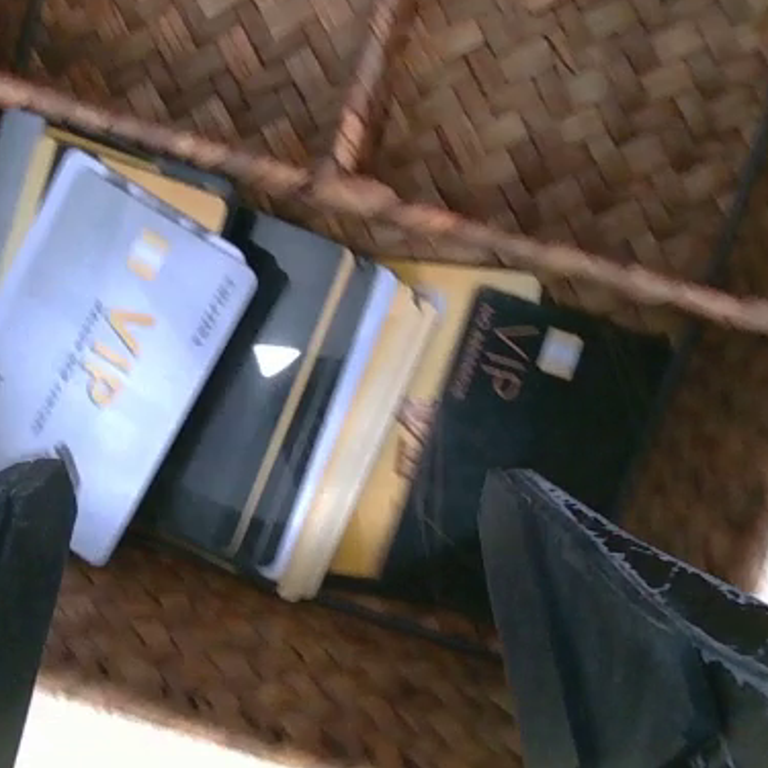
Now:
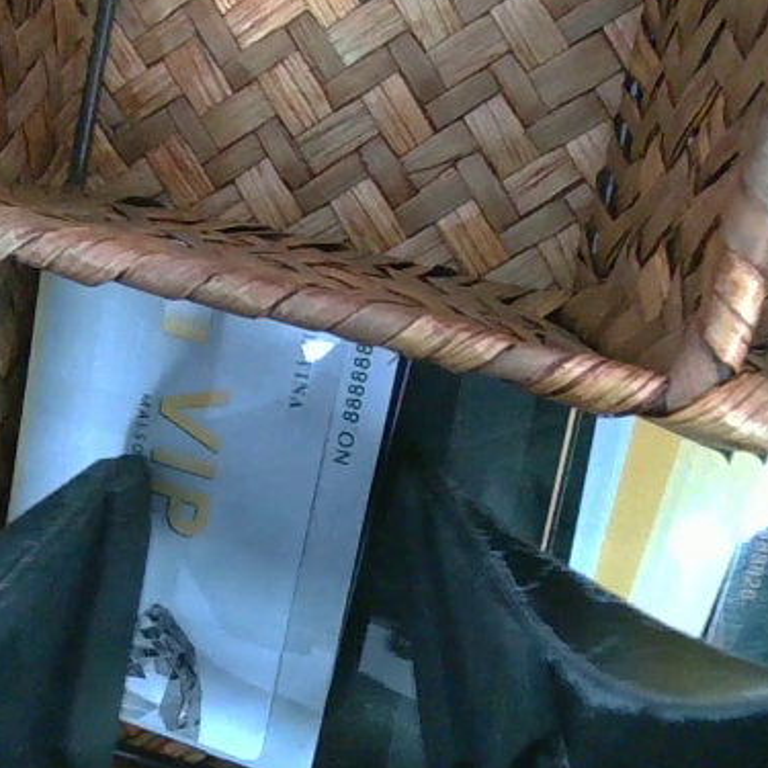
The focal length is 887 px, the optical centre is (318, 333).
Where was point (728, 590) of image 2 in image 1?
[444, 395]
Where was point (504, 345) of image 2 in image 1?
[229, 148]
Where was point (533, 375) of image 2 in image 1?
[244, 169]
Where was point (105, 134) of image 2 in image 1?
[37, 52]
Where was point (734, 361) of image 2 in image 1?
[347, 164]
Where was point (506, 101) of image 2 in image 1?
[313, 50]
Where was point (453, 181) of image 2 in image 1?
[275, 102]
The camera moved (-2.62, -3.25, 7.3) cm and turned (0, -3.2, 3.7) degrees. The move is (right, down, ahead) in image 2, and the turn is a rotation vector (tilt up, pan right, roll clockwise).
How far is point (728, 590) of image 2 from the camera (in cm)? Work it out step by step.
Match in image 1: (444, 395)
Lens distortion: small
Corrected for the turn = (444, 395) rotated by (0, 3.2, -3.7) degrees = (499, 386)
Parallax in x = 499 - 728 = -229 px
Pixels from centre = 499 - 318 = 181 px
Depth = (focal length * move right - pixels from centre * move ahead) / parallax = (887 * (-2.62) - 181 * 7.3) / (-229) = (-2323.94 - 1321.3) / (-229) = -3645.24 / (-229) = 15.9 cm
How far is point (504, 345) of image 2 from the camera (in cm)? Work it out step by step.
Match in image 1: (229, 148)
Lens distortion: small
Corrected for the turn = (229, 148) rotated by (0, 3.2, -3.7) degrees = (267, 153)
Parallax in x = 267 - 504 = -237 px
Pixels from centre = 267 - 318 = -51 px
Depth = (focal length * move right - pixels from centre * move ahead) / parallax = (887 * (-2.62) - (-51) * 7.3) / (-237) = (-2323.94 - (-372.3)) / (-237) = -1951.64 / (-237) = 8.2 cm
